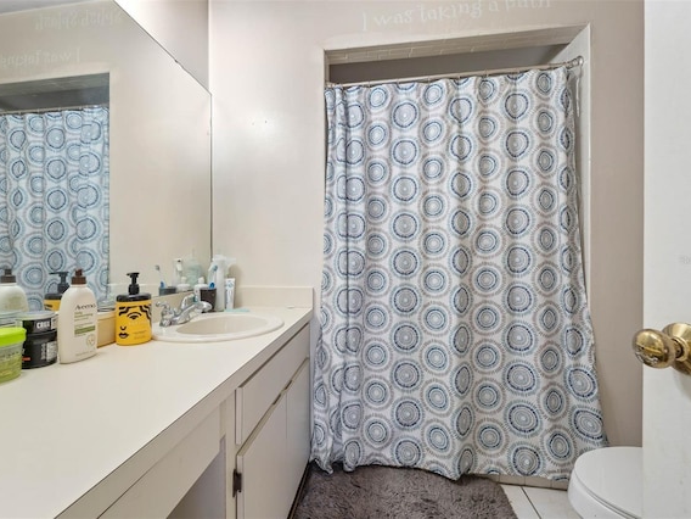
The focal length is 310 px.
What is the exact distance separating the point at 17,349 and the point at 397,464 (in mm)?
1514

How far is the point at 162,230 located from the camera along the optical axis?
51.4 inches

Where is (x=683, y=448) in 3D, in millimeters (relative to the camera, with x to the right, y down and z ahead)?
(452, 254, 442)

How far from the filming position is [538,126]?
1.48 metres

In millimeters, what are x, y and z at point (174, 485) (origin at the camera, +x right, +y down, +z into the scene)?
(-301, 396, 539)

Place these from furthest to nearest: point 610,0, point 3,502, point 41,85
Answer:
point 610,0 > point 41,85 > point 3,502

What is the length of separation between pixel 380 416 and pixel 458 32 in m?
1.87

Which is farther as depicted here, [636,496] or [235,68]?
[235,68]

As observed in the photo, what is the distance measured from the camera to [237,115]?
163cm

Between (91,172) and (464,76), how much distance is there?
5.23 ft

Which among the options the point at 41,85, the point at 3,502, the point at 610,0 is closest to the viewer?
the point at 3,502

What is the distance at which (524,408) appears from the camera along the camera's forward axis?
4.91 ft

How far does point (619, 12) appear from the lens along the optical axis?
4.80ft

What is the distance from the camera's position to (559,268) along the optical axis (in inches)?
58.6

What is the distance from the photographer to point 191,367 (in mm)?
756

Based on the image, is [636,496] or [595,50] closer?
[636,496]

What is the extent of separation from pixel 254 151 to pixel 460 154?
103cm

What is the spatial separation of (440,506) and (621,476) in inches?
25.7

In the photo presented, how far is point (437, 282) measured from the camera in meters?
1.54

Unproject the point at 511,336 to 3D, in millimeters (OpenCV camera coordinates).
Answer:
(778, 364, 1515)

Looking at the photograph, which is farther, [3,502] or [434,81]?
[434,81]

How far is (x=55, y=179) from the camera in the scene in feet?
2.78

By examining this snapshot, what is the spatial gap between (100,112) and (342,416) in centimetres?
155
